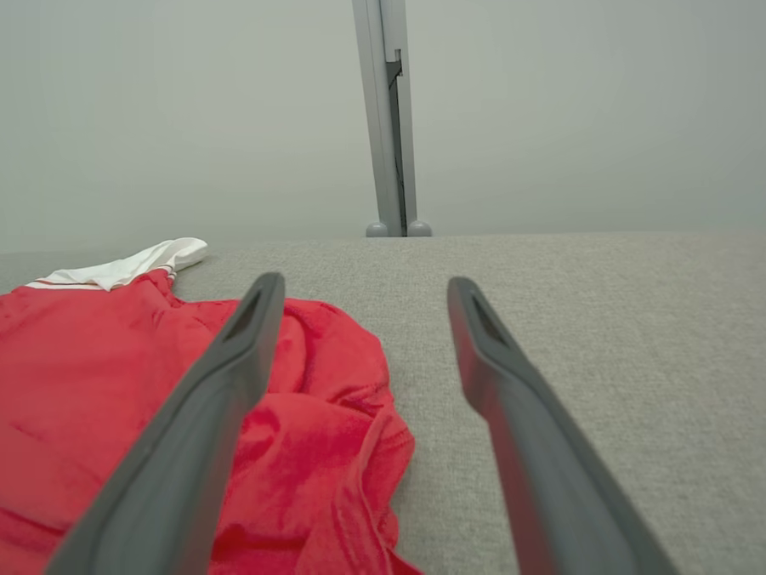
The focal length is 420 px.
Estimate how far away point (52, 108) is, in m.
0.695
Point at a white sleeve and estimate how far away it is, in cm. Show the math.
Pixel: (173, 254)
Edges: (60, 285), (206, 249)
Size in the image = √((206 - 60)² + (285 - 249)²) = 150 px
Physical size ≈ 13.3 cm
Distance from the camera = focal length · physical size / size in the image = 420 · 13.3 / 150 = 37.2 cm
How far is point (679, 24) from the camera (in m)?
0.481
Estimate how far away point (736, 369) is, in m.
0.209
